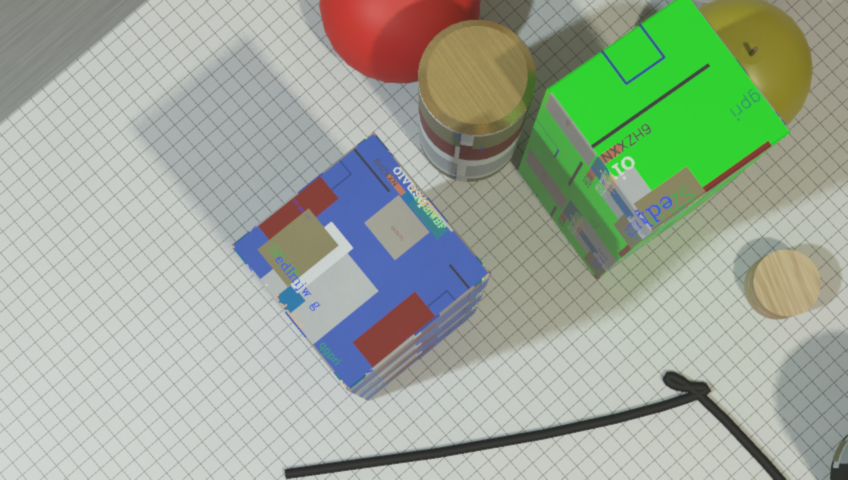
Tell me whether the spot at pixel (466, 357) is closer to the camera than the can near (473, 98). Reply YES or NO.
NO.
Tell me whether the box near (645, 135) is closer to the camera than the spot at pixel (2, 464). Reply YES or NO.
YES.
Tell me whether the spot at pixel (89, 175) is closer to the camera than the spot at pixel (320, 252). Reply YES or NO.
NO.
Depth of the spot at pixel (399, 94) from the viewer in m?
Approximately 0.794 m.
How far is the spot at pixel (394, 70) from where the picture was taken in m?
Approximately 0.742 m.
